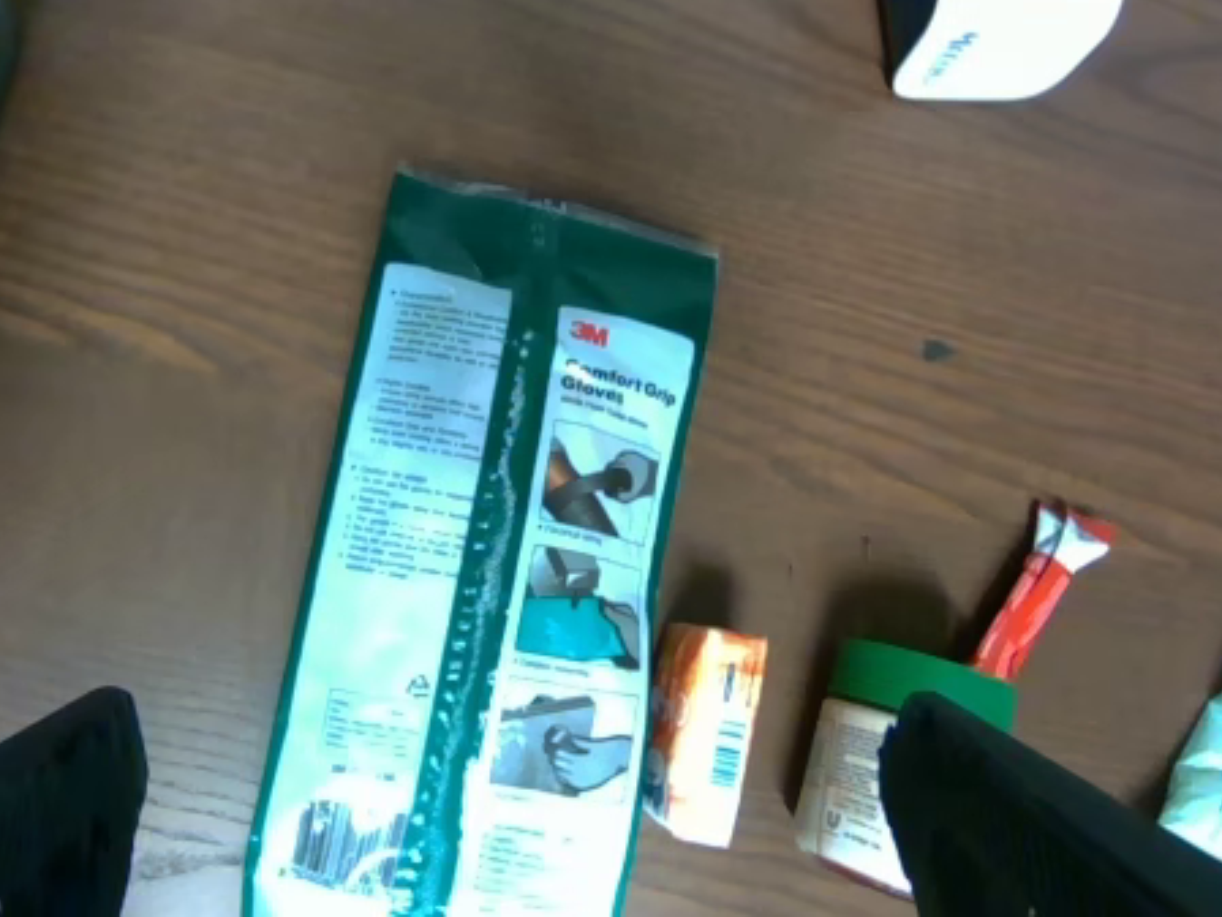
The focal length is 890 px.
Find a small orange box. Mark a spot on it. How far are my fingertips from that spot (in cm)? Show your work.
Where the fingertips would meet: at (498, 741), depth ≈ 9.5 cm
Small orange box: at (708, 659), depth ≈ 32.2 cm
Forward = object depth − fingertip depth = 32.2 − 9.5 = 22.7 cm
Right of the fingertips ≈ 7.4 cm
Down from the fingertips ≈ 5.1 cm
Straight-line distance = √(forward² + right² + down²) = √(22.7² + 7.4² + 5.1²) = 24.4 cm
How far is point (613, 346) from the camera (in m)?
0.35
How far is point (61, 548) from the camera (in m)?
0.35
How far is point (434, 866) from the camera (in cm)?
30.5
